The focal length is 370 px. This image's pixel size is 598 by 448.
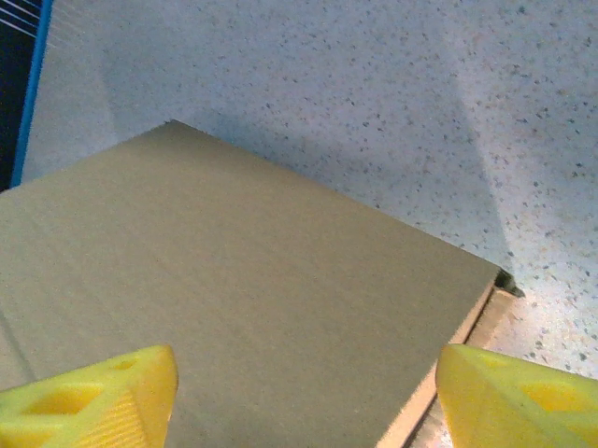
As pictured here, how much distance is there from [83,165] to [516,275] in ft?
0.960

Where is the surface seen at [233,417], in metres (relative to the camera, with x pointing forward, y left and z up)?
(0.128, 0.024, -0.067)

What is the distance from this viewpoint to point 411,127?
24.2 centimetres

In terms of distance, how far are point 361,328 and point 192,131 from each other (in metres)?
0.208

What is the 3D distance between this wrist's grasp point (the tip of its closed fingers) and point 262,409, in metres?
0.050

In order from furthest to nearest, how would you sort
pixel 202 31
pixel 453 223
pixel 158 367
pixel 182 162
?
pixel 202 31
pixel 182 162
pixel 453 223
pixel 158 367

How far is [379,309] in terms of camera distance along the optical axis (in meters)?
0.154

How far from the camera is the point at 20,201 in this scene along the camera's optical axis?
0.795ft

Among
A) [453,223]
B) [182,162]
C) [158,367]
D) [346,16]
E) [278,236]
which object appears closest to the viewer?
[158,367]

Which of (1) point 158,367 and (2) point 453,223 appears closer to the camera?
(1) point 158,367

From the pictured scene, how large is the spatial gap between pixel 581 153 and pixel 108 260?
25.4 centimetres

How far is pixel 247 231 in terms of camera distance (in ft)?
0.642

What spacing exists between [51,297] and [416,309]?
0.174 m

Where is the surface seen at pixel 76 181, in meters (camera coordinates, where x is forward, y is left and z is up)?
(0.251, 0.155, 0.032)

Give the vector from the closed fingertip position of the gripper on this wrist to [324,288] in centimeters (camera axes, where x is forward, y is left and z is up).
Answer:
(7.2, -1.0, 0.7)

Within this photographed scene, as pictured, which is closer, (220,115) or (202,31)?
(220,115)

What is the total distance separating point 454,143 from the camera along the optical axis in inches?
8.87

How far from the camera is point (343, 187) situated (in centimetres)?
26.4

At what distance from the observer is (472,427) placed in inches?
2.97

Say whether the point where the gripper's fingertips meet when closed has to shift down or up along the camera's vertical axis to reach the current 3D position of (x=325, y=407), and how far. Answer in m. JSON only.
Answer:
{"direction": "down", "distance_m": 0.029}

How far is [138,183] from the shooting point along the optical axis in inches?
9.43

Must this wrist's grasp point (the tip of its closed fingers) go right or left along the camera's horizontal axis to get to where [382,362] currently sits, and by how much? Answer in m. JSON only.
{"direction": "right", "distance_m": 0.030}

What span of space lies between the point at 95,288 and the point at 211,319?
6.7 cm

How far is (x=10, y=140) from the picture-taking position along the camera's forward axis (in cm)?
65.6

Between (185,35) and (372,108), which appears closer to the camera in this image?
(372,108)

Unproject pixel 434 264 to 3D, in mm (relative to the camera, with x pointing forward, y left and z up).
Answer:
(167, -61, -17)

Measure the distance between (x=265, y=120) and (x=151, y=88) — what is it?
19.2 cm
